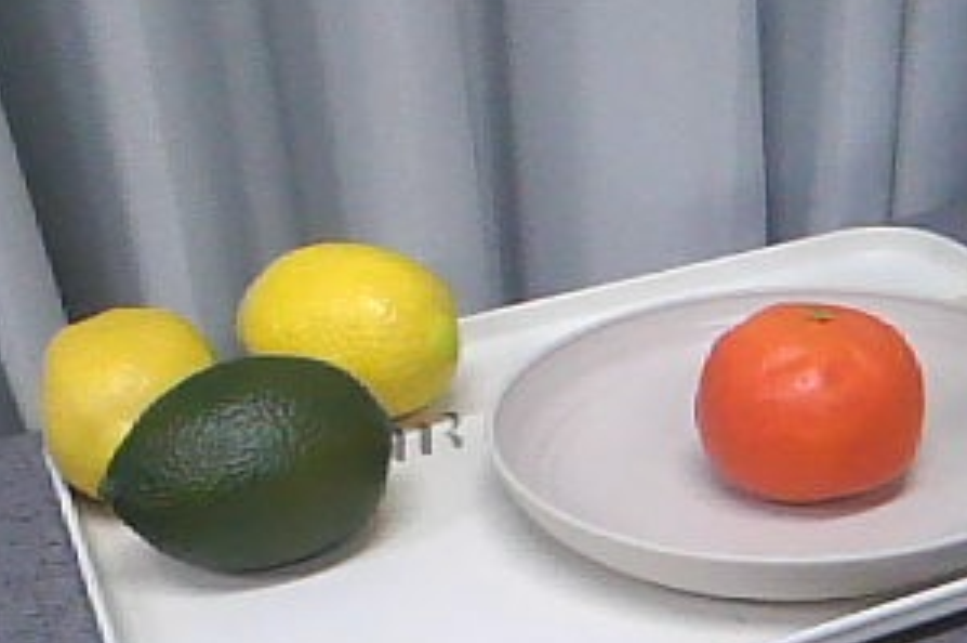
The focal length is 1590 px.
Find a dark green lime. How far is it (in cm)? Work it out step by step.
Position in the image: (254, 462)
Edge pixels: (111, 462), (387, 462)
Size in the image = 387 - 111 = 276 px
Actual size ≈ 8.1 cm
Depth = focal length · actual size / size in the image = 1590 · 8.1 / 276 = 46.7 cm
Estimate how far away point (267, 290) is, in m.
0.563
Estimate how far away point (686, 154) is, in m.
0.691
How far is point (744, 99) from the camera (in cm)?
69.3
